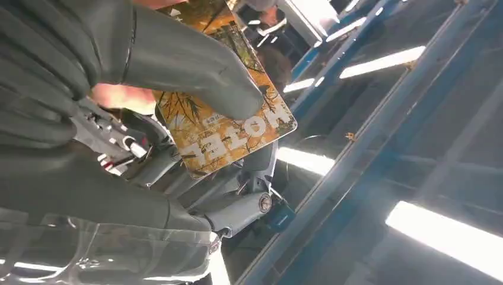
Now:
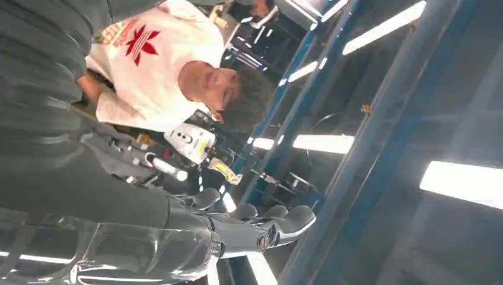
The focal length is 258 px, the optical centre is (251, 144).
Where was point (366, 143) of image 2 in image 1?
[345, 168]
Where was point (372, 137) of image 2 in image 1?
[352, 164]
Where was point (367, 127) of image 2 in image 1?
[348, 154]
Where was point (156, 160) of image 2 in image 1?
[133, 145]
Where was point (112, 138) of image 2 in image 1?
[93, 114]
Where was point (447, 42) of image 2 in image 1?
[437, 90]
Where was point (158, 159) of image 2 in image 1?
[136, 144]
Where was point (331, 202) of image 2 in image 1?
[300, 220]
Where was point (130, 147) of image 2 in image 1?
[110, 127]
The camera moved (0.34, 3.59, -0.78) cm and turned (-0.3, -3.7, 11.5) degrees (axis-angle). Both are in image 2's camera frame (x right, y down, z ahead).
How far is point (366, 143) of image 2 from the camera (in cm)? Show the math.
Match in image 1: (345, 168)
Lens distortion: small
Corrected for the turn = (345, 168) rotated by (0.3, 3.7, -11.5) degrees = (367, 146)
Parallax in y = 146 - 143 = 3 px, too small to triangulate
Estimated depth ≈ 246.6 cm
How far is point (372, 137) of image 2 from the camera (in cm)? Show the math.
Match in image 1: (352, 164)
Lens distortion: small
Corrected for the turn = (352, 164) rotated by (0.3, 3.7, -11.5) degrees = (374, 140)
Parallax in y = 140 - 137 = 3 px, too small to triangulate
Estimated depth ≈ 247.9 cm
